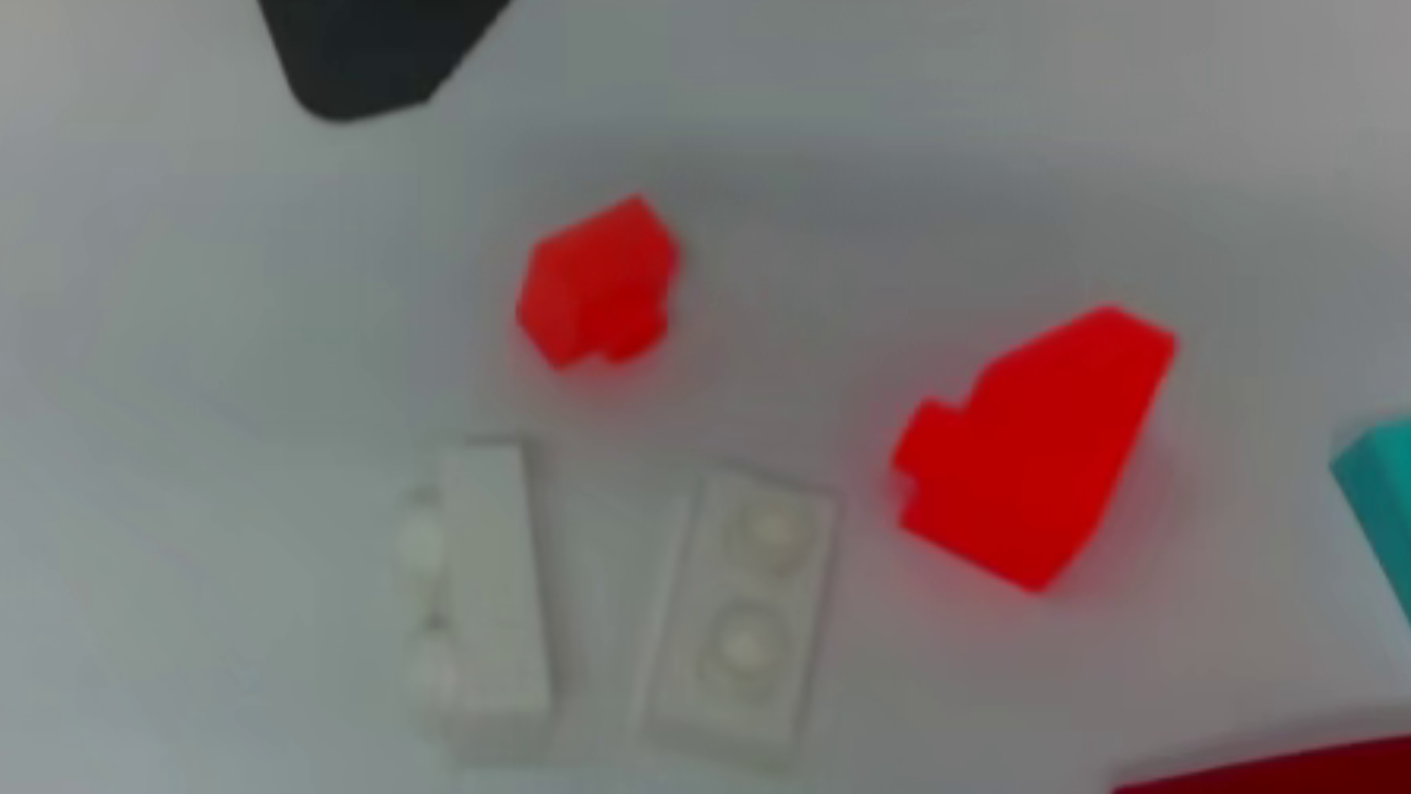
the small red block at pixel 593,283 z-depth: 21.7 cm.
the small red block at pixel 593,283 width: 2.0 cm.
